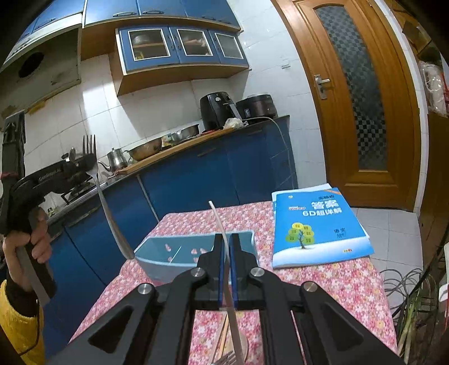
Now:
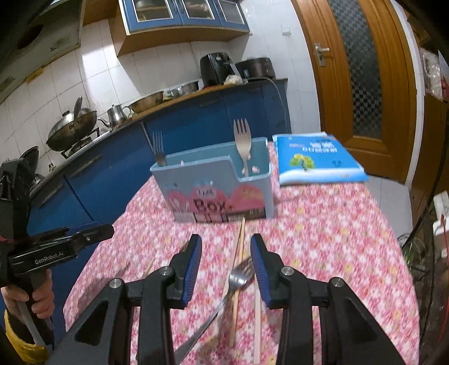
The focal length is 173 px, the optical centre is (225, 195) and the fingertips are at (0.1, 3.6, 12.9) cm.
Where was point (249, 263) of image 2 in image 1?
[228, 359]
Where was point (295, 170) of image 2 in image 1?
[291, 248]
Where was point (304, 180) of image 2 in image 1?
[300, 262]
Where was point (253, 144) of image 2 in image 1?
[240, 236]
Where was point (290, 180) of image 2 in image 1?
[283, 264]
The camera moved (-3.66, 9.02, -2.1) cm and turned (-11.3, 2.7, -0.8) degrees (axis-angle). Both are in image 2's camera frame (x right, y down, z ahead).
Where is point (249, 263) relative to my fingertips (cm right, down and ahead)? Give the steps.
Match in image 1: (228, 359)
Lens distortion: too large to triangulate
Depth by eye ≈ 20.3 cm
Right of the camera ≈ 3.0 cm
Down from the camera ≈ 8.5 cm
Offset = (right, down, depth) − fingertips = (3.0, 8.5, 20.3) − (0.1, 3.6, 12.9) = (2.9, 4.9, 7.4) cm
Is that point where the fingertips would close? no
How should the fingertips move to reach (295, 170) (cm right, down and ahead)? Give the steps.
Match in image 1: (291, 248)
Lens distortion: too large to triangulate
Depth by eye ≈ 32.9 cm
Right of the camera ≈ 14.3 cm
Down from the camera ≈ -5.2 cm
Offset = (right, down, depth) − fingertips = (14.3, -5.2, 32.9) − (0.1, 3.6, 12.9) = (14.2, -8.8, 20.0) cm
Is that point where the fingertips would close? no
